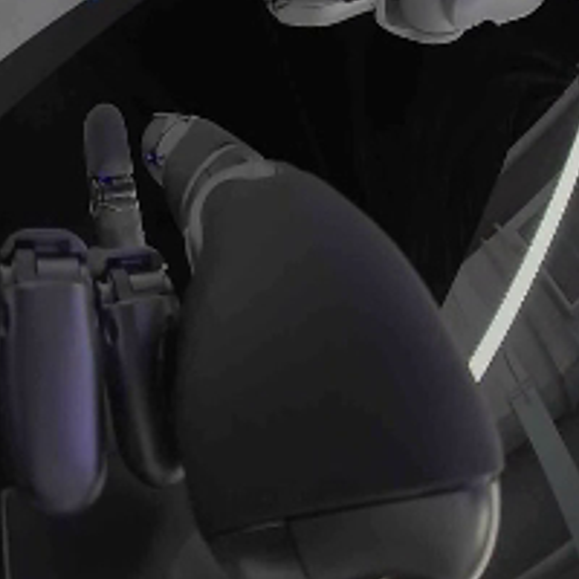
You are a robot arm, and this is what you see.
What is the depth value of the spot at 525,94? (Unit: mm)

1230 mm

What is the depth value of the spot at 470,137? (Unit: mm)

1140 mm

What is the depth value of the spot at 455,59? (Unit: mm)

1014 mm

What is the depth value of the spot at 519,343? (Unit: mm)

2032 mm

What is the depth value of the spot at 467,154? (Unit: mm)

1155 mm

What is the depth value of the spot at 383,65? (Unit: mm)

897 mm

